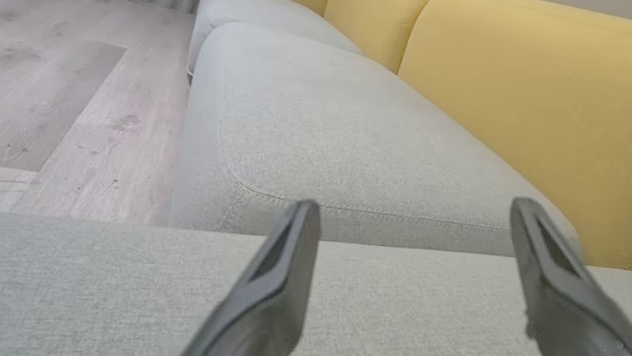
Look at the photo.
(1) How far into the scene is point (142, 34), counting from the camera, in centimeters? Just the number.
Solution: 244.3
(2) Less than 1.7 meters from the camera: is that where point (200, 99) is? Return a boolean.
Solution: True
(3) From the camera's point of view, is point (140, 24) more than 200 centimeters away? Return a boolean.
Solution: True
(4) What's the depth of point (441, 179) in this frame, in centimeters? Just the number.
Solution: 64.9
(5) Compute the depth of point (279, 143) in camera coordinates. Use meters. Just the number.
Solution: 0.618
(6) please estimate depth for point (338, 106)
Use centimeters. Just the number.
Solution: 79.4
